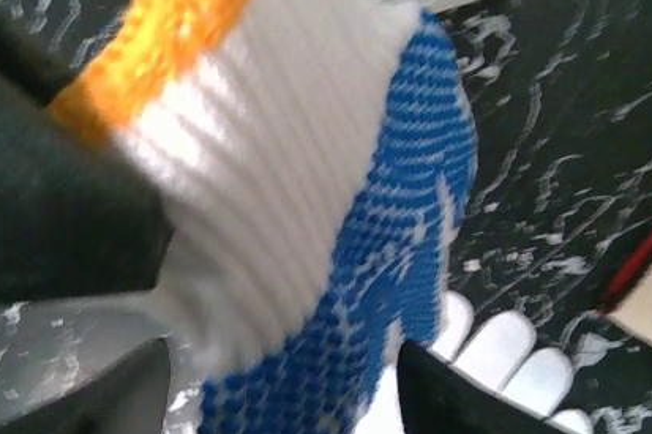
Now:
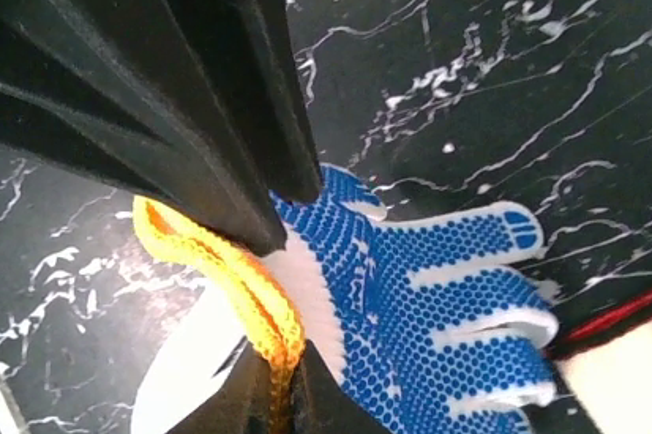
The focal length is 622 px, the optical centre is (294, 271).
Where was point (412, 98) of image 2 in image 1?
hidden
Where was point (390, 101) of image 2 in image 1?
hidden
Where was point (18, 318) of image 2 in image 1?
out of view
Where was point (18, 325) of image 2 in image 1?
out of view
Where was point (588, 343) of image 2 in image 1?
[624, 292]
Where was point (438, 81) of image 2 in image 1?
hidden
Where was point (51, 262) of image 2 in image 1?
hidden
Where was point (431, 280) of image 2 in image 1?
moved
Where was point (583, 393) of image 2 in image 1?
[641, 330]
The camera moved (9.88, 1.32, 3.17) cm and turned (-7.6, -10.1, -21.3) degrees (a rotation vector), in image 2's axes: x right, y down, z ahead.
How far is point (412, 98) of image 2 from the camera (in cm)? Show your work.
Same point in image 1: hidden, so can't triangulate
Estimated depth ~ 31.2 cm
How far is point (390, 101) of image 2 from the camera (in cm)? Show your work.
Same point in image 1: hidden, so can't triangulate
Estimated depth ~ 31.5 cm
